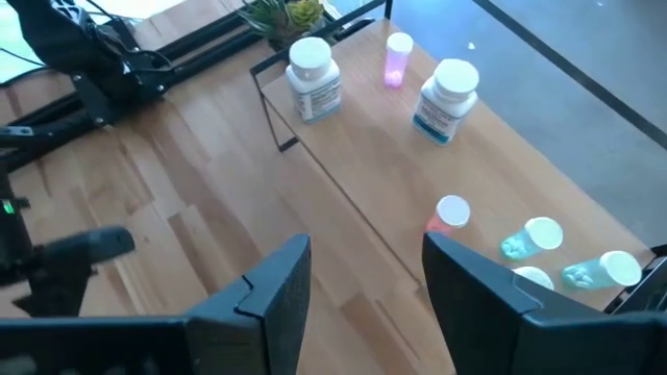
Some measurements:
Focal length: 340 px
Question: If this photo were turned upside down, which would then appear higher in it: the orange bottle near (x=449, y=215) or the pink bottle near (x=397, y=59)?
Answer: the orange bottle

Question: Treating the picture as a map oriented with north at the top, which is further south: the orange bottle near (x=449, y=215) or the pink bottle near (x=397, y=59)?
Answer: the orange bottle

